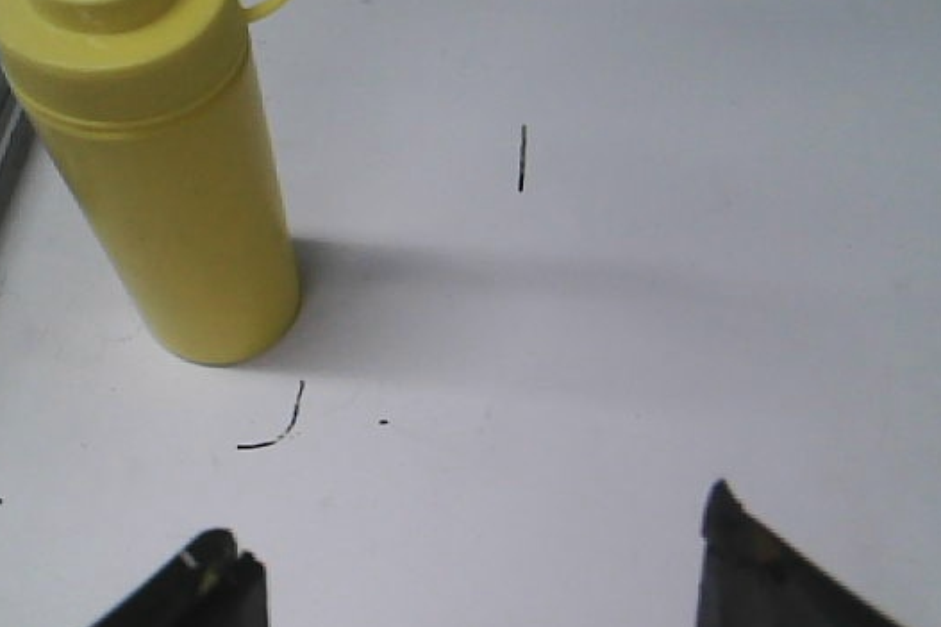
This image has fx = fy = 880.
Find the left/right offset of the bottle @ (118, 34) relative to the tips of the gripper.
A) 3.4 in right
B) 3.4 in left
B
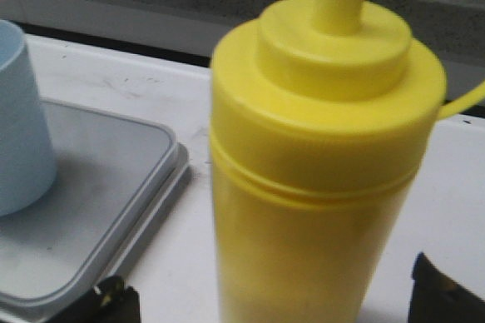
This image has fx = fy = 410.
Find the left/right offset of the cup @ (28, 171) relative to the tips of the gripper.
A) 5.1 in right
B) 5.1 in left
B
